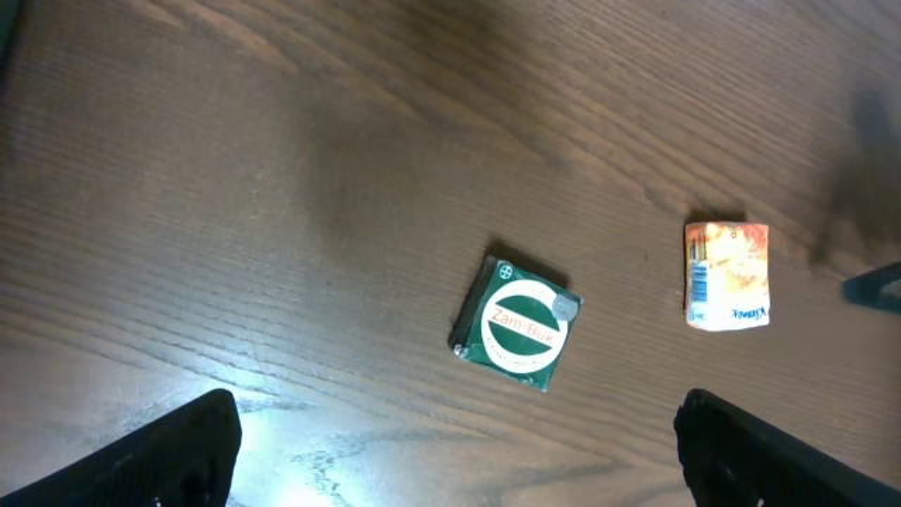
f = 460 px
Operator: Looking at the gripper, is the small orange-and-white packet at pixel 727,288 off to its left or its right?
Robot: Right.
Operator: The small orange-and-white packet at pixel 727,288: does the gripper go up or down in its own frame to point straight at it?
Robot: Down.
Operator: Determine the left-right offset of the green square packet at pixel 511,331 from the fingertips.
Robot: 3.4 cm to the right.
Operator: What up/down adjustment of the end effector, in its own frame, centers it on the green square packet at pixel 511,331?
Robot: 8.6 cm down.
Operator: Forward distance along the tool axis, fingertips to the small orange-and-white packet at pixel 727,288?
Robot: Approximately 20.3 cm.
